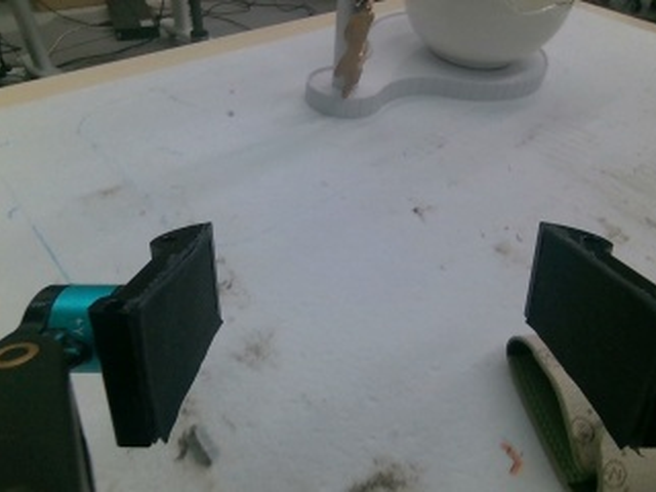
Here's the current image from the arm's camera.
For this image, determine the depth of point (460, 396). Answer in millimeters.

178 millimeters

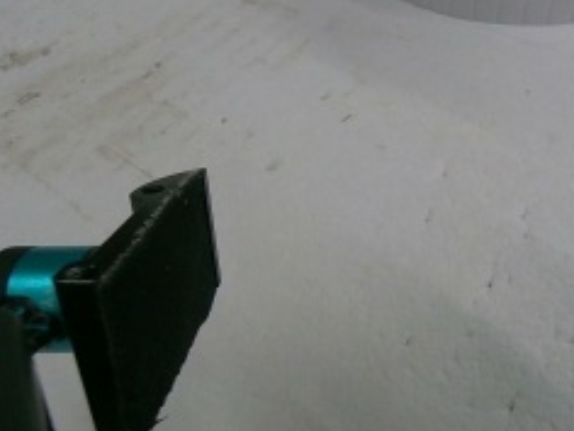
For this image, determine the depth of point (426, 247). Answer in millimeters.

146 millimeters

